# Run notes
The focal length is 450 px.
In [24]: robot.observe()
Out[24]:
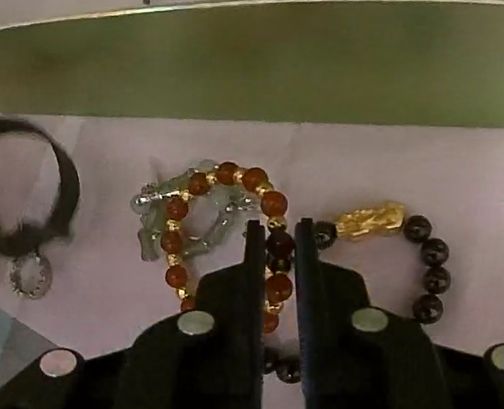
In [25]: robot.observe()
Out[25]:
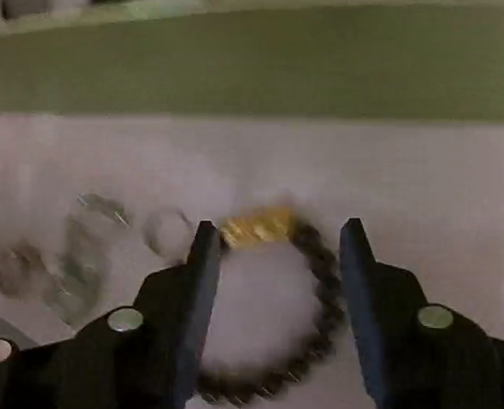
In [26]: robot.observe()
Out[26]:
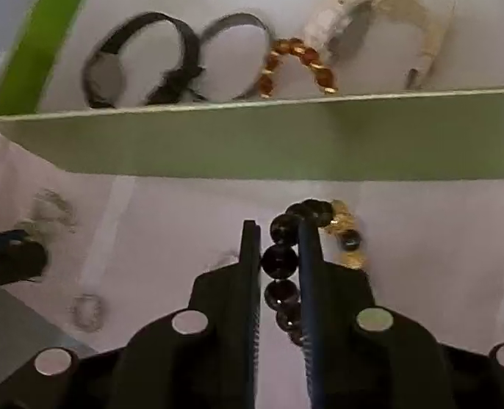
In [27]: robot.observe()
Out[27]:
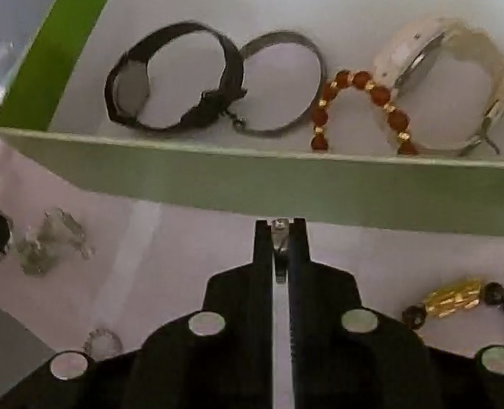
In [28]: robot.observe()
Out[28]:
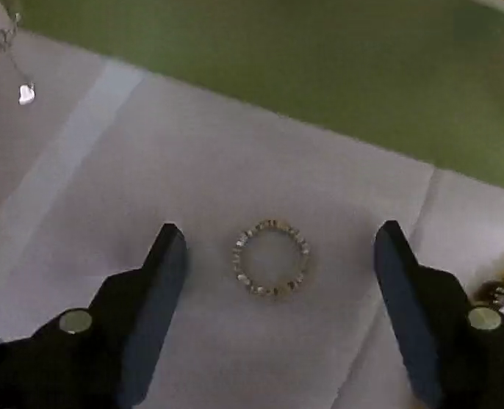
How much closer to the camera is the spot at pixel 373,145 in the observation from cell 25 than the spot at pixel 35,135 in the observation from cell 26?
6.4 cm.
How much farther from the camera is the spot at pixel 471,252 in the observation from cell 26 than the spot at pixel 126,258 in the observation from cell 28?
3.8 cm.
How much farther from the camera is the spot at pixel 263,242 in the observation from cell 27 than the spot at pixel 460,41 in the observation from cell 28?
3.3 cm.
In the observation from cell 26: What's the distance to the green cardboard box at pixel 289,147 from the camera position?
16.9 cm.
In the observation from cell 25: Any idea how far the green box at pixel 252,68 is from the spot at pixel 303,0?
3.6 cm.
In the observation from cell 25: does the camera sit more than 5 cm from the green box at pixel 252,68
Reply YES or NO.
YES.
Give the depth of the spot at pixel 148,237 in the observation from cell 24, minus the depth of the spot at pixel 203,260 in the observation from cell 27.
-3.6 cm.
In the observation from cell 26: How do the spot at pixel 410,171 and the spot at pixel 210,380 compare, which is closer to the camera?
The spot at pixel 210,380.
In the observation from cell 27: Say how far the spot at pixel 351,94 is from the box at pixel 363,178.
8.7 cm.
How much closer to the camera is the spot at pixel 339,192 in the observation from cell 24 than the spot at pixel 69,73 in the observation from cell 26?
10.9 cm.
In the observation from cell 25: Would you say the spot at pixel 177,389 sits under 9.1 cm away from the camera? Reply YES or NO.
YES.
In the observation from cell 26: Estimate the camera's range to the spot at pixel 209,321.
8.3 cm.
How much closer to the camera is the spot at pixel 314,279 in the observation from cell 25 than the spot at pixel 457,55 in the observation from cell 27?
4.4 cm.
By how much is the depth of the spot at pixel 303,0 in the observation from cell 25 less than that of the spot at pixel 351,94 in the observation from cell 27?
11.8 cm.
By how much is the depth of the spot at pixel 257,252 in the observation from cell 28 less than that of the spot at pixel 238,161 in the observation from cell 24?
4.2 cm.
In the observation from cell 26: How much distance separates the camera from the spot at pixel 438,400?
6.2 cm.
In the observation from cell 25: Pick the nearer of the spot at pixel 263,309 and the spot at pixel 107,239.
The spot at pixel 263,309.
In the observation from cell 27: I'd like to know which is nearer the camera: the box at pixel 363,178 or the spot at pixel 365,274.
The box at pixel 363,178.
